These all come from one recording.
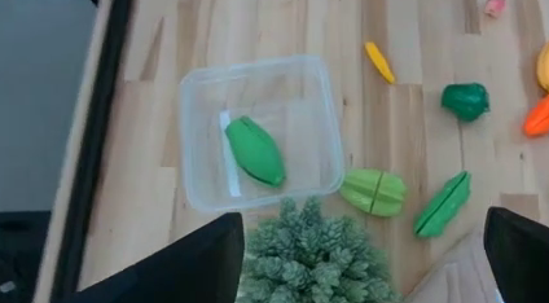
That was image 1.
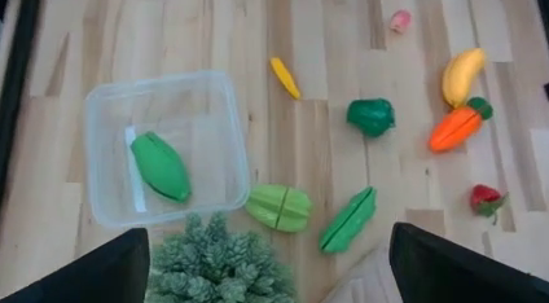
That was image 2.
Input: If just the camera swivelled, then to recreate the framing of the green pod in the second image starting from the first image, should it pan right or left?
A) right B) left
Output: A)
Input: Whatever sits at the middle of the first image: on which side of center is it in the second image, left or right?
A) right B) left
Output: B)
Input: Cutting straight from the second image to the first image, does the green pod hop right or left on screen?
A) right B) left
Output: A)
